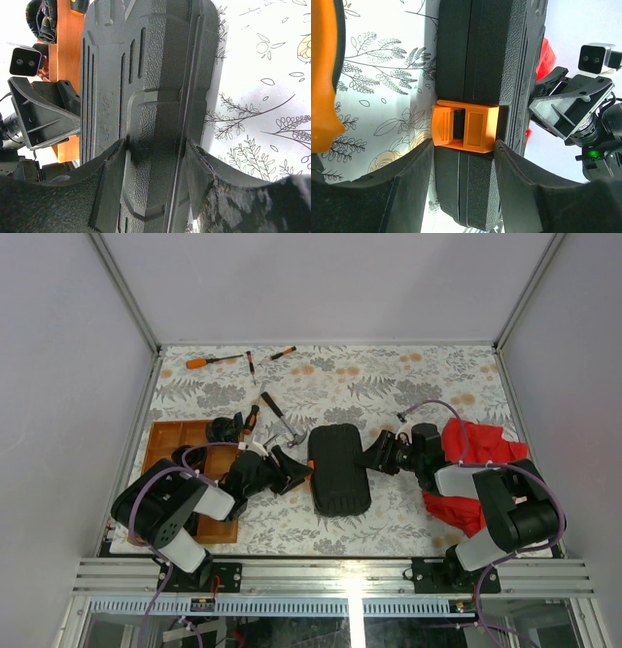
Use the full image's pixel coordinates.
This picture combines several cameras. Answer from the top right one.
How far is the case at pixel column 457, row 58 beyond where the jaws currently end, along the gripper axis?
Estimated 0.043m.
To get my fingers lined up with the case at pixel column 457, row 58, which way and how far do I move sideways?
0.004m left, roughly.
